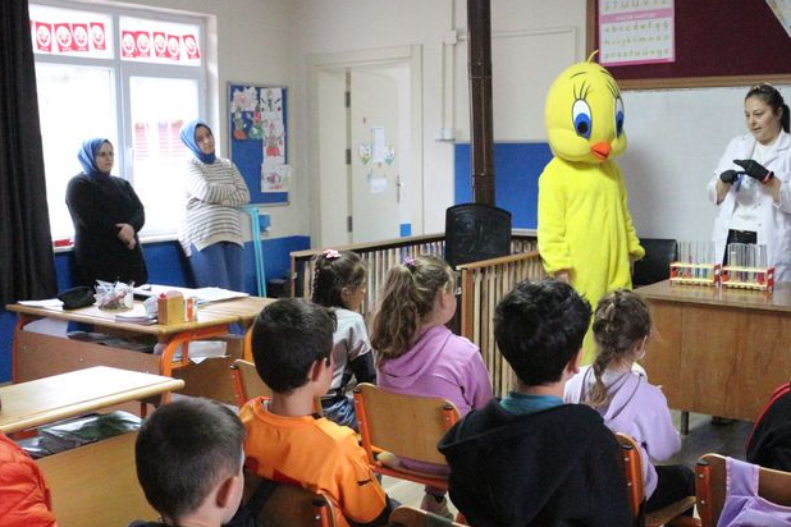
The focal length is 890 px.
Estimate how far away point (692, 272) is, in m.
3.81
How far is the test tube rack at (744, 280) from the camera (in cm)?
367.7
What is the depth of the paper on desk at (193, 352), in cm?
393.4
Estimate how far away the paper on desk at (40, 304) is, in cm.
394.7
